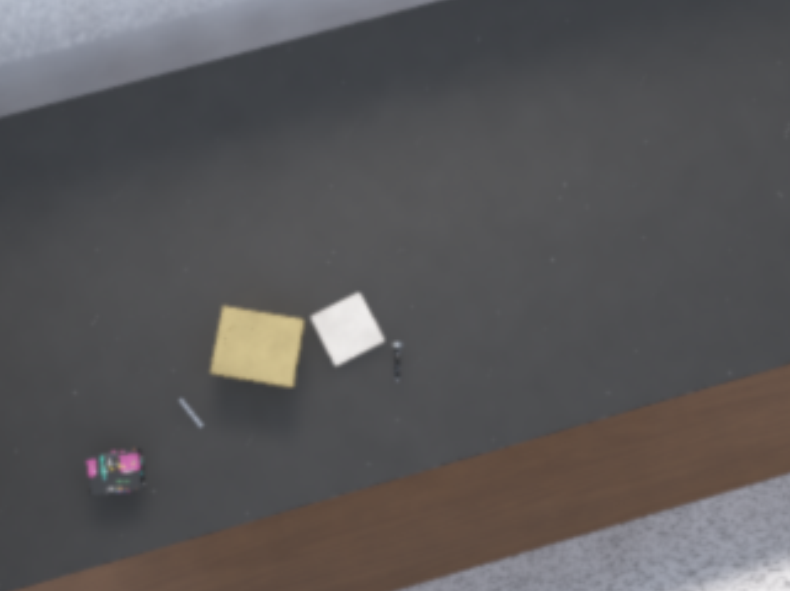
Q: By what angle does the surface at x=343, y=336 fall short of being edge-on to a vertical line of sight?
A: 90°
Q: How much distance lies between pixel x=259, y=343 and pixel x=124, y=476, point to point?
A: 24.2 centimetres
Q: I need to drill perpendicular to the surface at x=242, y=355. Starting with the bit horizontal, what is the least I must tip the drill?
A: 83°
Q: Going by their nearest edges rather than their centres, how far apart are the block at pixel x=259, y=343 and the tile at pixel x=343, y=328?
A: 1.1 centimetres
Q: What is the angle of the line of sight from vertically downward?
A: 9°
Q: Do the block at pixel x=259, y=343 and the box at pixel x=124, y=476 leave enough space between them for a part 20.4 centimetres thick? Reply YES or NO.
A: NO
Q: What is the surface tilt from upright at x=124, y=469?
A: 89°
